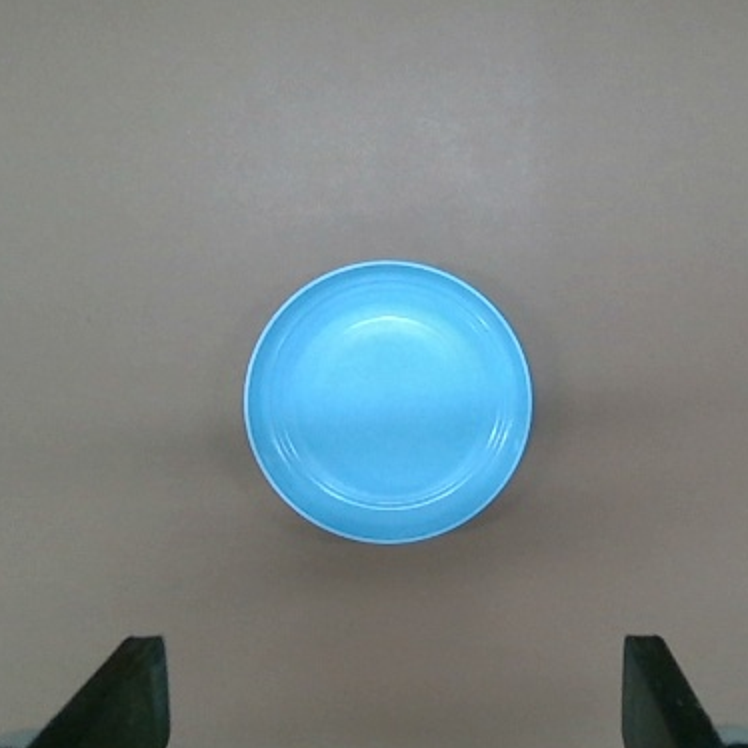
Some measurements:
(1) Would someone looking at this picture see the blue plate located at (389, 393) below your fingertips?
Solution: no
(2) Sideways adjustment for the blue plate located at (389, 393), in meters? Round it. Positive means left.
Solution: +0.03
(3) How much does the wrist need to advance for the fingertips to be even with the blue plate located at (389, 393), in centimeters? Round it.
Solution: 39
